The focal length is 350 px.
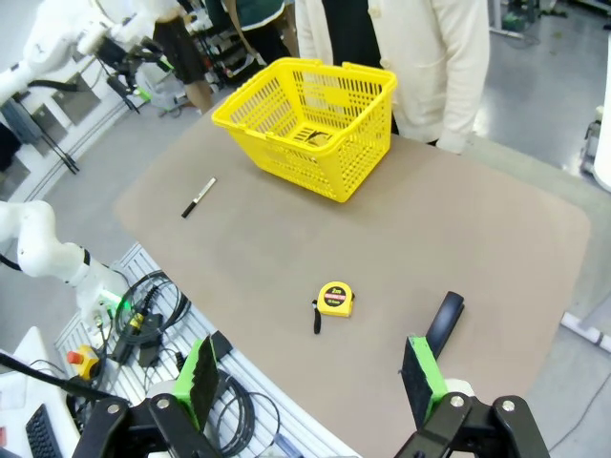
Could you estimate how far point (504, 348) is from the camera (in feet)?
1.518

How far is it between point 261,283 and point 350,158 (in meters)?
0.298

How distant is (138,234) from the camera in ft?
2.928

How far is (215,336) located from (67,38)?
739 millimetres

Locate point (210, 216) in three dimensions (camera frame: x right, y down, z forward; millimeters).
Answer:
(-235, -52, 833)

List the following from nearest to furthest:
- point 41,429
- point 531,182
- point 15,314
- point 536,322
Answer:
point 536,322 < point 41,429 < point 531,182 < point 15,314

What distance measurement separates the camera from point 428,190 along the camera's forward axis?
67.4cm

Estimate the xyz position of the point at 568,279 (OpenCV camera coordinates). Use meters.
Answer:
(0.458, 0.073, 0.479)

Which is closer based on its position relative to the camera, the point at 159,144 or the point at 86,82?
the point at 159,144

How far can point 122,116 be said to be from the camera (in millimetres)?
3787

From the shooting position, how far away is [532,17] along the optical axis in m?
2.490

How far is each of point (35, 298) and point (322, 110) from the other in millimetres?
2966

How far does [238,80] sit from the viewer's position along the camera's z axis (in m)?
3.041

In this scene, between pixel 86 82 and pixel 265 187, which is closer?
pixel 265 187

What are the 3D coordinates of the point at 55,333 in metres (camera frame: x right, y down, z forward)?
(-1.853, 0.713, 2.025)

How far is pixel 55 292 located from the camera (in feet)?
7.486

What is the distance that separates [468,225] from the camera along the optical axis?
60.2cm

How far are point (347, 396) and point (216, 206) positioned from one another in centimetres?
55.7

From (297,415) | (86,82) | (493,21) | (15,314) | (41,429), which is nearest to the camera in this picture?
(297,415)

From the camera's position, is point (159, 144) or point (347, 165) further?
point (159, 144)

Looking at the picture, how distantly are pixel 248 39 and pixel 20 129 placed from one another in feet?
9.770

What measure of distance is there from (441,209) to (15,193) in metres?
4.441

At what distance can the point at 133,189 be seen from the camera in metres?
1.035
